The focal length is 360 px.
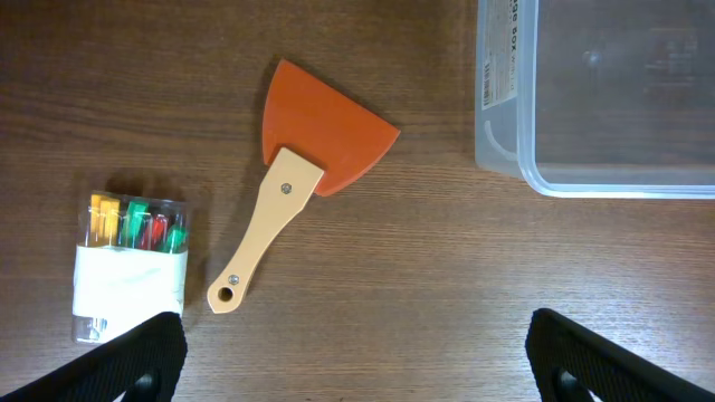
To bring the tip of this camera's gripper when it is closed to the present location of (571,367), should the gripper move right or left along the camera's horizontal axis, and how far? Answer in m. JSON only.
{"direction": "right", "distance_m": 0.047}

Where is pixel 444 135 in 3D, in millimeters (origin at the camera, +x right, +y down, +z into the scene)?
(63, -49, 268)

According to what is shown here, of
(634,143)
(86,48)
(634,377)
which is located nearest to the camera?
(634,377)

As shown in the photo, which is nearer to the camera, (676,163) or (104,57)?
(104,57)

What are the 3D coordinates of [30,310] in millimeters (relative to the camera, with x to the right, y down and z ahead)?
(-246, 82, 270)

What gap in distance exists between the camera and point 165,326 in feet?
0.286

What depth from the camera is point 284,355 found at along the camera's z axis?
281 mm

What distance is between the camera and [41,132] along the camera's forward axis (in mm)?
257

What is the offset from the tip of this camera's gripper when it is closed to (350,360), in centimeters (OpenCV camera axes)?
(-0.5, 9.0, 18.8)

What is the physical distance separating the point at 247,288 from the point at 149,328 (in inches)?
7.85

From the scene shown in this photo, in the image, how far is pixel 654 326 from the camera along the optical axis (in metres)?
0.289

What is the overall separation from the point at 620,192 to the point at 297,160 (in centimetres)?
18.6

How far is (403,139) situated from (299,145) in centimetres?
7.6

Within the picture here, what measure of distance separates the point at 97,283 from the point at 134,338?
0.694ft

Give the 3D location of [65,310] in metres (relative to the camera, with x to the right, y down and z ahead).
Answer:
(-0.221, 0.083, 0.271)

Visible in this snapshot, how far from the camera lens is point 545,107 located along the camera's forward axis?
26.8 cm

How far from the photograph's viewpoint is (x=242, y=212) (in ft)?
0.880

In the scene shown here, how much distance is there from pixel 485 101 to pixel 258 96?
156mm

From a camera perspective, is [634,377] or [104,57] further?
[104,57]

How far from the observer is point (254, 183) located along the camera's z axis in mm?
266

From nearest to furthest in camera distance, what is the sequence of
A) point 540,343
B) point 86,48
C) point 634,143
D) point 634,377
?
point 634,377, point 540,343, point 86,48, point 634,143

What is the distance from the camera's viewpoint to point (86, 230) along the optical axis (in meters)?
0.248

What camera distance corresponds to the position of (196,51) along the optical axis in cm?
25.6

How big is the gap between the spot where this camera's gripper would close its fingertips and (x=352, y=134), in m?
0.182

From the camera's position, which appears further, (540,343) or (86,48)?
(86,48)

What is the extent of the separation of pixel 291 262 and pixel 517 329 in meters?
0.186

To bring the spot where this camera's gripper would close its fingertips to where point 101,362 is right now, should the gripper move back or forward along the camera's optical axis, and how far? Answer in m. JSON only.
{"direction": "back", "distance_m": 0.028}
